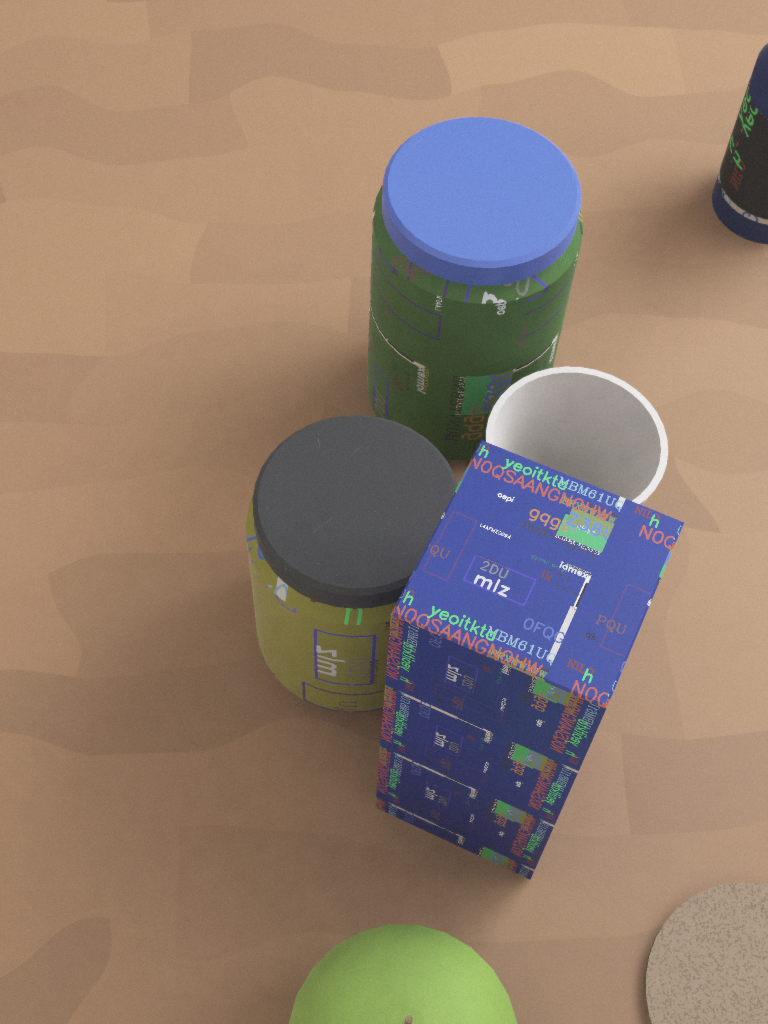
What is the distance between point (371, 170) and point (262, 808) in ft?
1.180

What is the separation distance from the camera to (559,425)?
0.642 meters

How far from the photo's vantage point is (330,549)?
20.84 inches

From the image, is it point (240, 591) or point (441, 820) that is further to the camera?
point (240, 591)

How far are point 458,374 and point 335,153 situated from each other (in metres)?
0.220

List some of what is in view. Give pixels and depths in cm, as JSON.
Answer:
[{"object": "box", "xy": [511, 652], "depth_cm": 43.0}]

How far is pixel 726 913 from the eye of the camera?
57.8cm

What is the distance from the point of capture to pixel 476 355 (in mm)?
605

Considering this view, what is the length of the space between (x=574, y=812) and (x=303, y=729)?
0.120 meters

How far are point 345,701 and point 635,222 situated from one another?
0.321 meters

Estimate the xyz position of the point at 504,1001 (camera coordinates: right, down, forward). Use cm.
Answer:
(4.3, 17.4, 50.7)

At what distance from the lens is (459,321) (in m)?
0.586

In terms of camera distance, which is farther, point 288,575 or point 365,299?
point 365,299

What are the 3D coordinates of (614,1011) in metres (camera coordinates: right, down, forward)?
(0.091, 0.197, 0.562)

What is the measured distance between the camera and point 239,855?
1.927ft

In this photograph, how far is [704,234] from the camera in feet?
2.494

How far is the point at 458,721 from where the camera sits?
1.578 ft

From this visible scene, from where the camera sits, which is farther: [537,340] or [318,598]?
[537,340]
